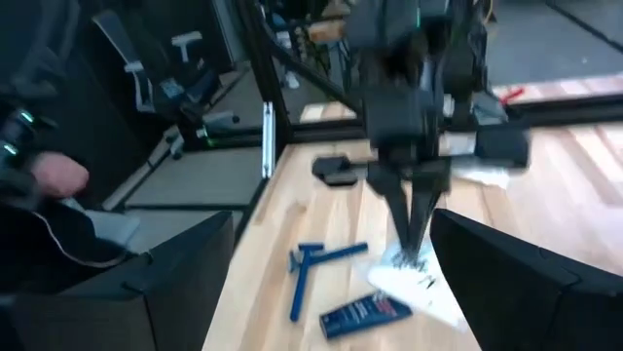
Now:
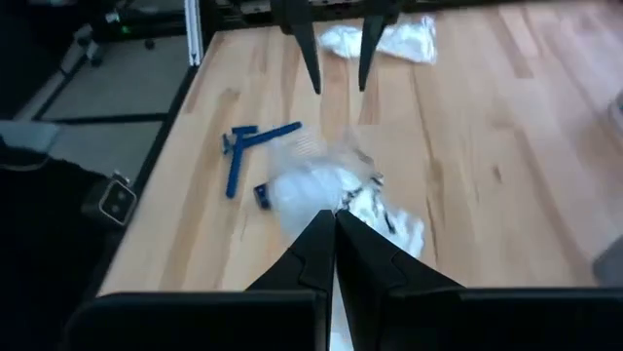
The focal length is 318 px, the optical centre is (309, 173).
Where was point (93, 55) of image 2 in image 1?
[176, 150]
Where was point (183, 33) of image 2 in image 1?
[258, 145]
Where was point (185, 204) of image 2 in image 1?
[248, 323]
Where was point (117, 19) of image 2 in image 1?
[205, 134]
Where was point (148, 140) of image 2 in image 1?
hidden
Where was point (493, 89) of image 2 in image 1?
[578, 217]
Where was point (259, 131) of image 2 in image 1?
[325, 249]
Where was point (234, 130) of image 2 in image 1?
[301, 247]
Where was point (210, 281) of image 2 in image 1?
out of view
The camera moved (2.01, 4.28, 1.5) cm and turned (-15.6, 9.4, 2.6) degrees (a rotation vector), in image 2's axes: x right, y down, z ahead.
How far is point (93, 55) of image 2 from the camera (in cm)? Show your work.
Same point in image 1: (176, 150)
Lens distortion: small
Without the rotation = (176, 150) rotated by (15.6, -9.4, -2.6) degrees = (95, 61)
Disparity in y = 61 - 55 = 6 px, too small to triangulate
Depth by eye ≈ 225.6 cm
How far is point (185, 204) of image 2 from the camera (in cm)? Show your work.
Same point in image 1: (248, 323)
Lens distortion: small
Without the rotation = (248, 323) rotated by (15.6, -9.4, -2.6) degrees = (204, 235)
Disparity in y = 235 - 204 = 31 px
Pixels from centre = 235 - 173 = 62 px
Depth = (focal length * move down - pixels from centre * move ahead) / disparity = (318 * 4.28 - 62 * 1.5) / 31 = (1361.04 - 93) / 31 = 1268.04 / 31 = 40.9 cm
